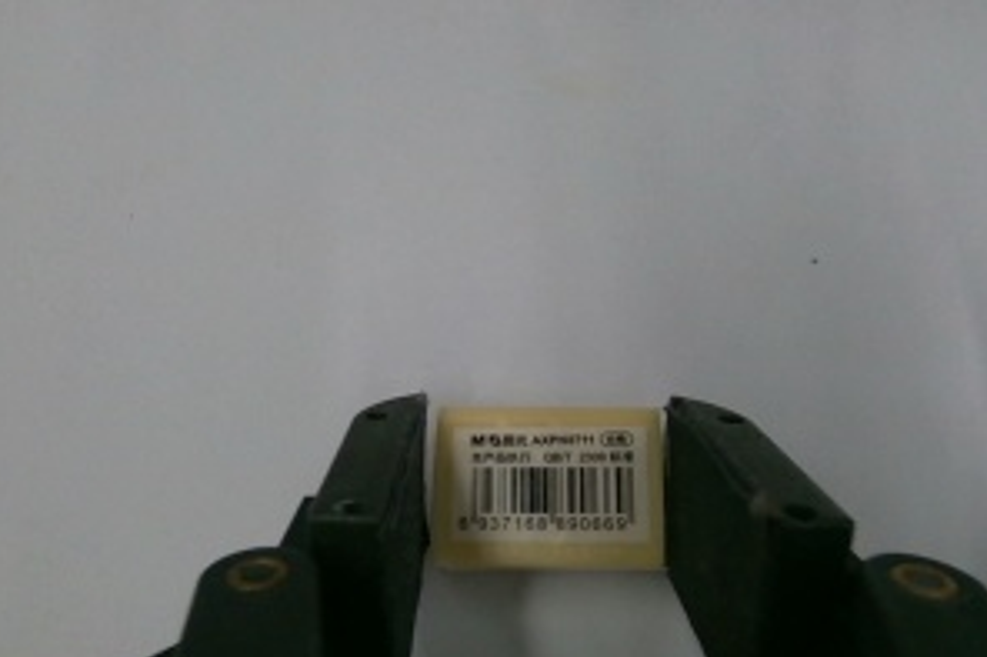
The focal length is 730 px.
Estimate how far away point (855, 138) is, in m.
0.126
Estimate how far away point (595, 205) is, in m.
0.127
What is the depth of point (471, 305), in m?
0.124
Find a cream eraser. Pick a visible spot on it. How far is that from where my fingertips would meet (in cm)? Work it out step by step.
Where the fingertips would meet: at (529, 442), depth ≈ 11.2 cm
Cream eraser: at (551, 488), depth ≈ 10.3 cm
Forward = object depth - fingertip depth = 10.3 - 11.2 = -0.9 cm
Right of the fingertips ≈ 0.2 cm
Down from the fingertips ≈ 0.6 cm
Total distance = √(forward² + right² + down²) = √((-0.9)² + 0.2² + 0.6²) = 1.1 cm
